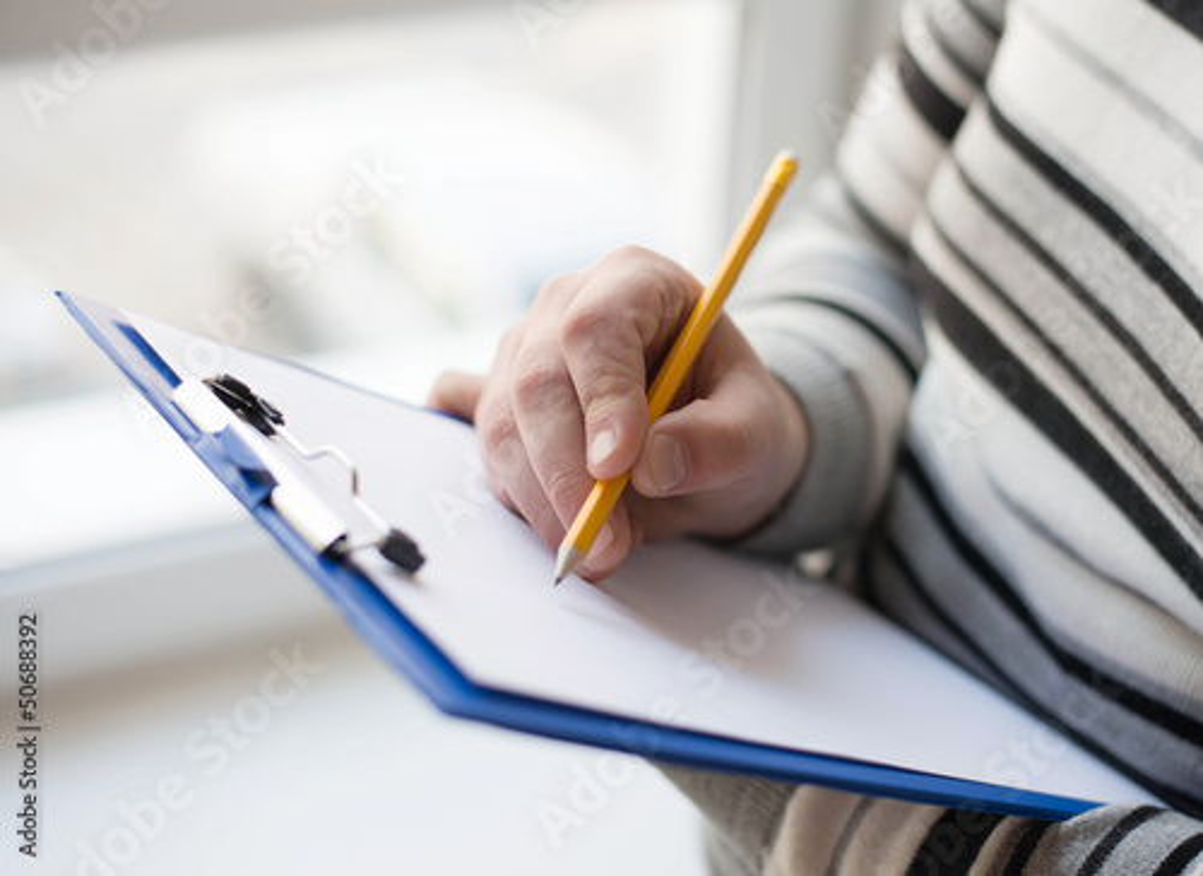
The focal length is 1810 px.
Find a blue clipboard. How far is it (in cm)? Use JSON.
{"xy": [513, 706], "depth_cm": 40.6}
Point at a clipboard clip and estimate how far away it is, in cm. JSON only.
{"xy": [292, 489], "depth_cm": 46.0}
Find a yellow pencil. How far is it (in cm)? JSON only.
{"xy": [682, 359], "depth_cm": 54.4}
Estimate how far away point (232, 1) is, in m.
0.752
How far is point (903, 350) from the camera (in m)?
0.667
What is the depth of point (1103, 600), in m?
0.557
